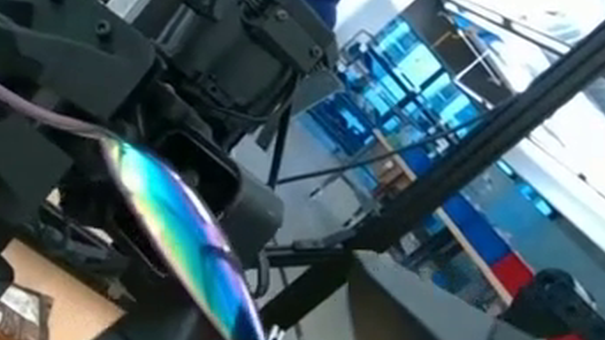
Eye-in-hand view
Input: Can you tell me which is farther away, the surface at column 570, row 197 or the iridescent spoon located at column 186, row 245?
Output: the surface at column 570, row 197
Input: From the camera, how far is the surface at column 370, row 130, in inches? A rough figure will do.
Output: 202 in
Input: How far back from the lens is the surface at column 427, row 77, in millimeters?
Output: 4992 mm
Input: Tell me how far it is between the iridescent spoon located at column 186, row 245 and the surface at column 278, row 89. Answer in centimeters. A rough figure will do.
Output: 20 cm
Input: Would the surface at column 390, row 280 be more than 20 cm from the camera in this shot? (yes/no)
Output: no
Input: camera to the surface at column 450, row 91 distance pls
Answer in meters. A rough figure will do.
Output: 4.99 m
